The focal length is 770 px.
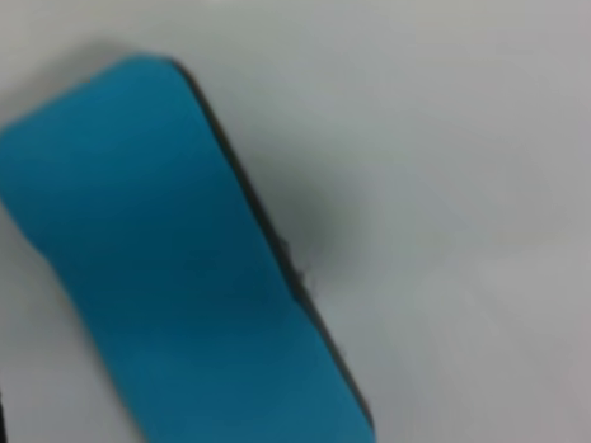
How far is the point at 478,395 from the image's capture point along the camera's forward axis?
0.580 ft

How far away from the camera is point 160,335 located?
0.16 meters

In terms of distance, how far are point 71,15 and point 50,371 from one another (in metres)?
0.08

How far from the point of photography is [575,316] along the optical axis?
0.574 feet

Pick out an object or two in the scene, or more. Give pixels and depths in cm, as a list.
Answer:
- eraser (177, 301): 16.2 cm

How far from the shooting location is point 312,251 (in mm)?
169

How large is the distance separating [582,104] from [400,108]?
0.124ft

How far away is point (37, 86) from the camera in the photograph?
0.16m

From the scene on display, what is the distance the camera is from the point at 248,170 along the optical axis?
165 mm

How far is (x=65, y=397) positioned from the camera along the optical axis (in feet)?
0.56

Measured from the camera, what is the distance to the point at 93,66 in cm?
15.7

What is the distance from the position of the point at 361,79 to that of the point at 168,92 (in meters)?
0.04

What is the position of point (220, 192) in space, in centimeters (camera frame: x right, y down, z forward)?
(-1.5, -0.6, 15.8)

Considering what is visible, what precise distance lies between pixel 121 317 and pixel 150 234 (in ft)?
0.06

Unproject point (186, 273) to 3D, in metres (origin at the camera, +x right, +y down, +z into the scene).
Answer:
(-0.023, 0.011, 0.161)
